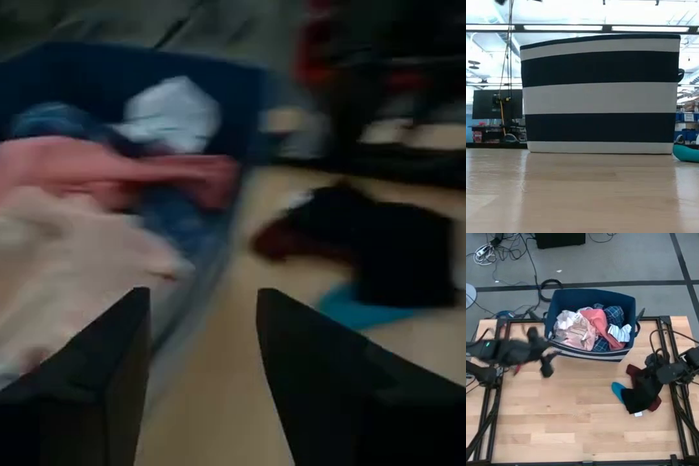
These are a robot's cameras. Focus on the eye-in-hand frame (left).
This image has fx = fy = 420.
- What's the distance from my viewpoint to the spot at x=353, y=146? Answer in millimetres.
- 665 mm
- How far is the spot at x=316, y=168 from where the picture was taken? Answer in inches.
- 27.8 in
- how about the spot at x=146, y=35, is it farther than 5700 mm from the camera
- no
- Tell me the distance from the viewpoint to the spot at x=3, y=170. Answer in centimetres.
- 29.2 cm
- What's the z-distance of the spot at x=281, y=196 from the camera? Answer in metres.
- 0.660 m
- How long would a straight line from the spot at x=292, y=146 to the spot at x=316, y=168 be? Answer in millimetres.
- 57 mm
